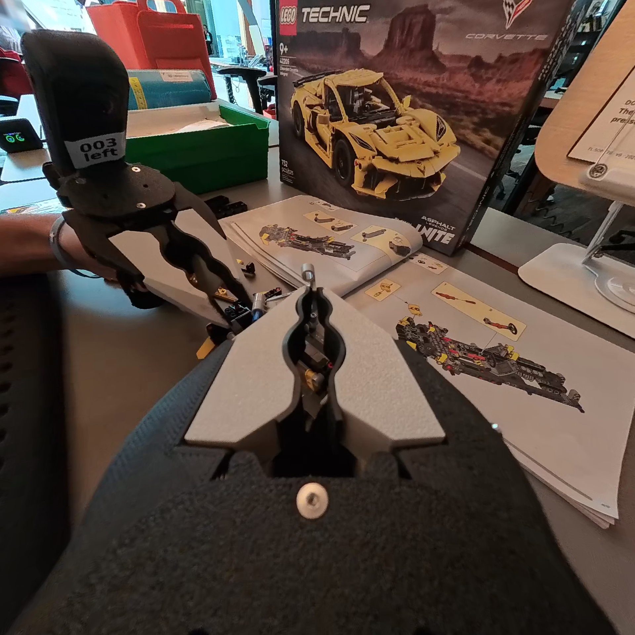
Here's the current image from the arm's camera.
Prompt: At what distance from the camera does the surface at column 517, row 556 appear? In inches, please. Answer in JSON.
Response: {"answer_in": 1.7}

Prompt: Find the depth of the surface at column 95, row 40. In inches, please. Answer in JSON.
Response: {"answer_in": 5.8}

Prompt: The surface at column 139, row 272 and the surface at column 207, row 445: which one is nearer to the camera? Answer in JSON.
Response: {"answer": "surface at column 207, row 445"}

Prompt: Can you see whether the surface at column 129, row 211 or the surface at column 189, row 29 is farther from the camera? Answer in JSON.
Response: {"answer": "surface at column 189, row 29"}

